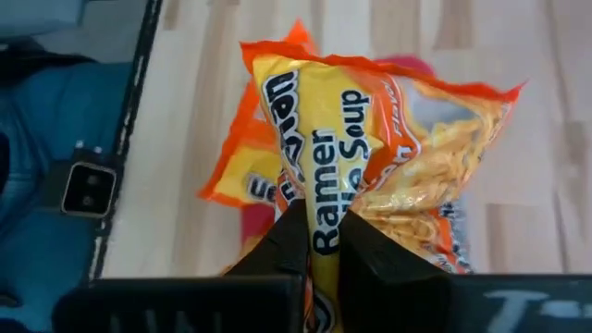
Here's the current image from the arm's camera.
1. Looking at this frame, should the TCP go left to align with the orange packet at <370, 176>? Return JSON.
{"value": false}
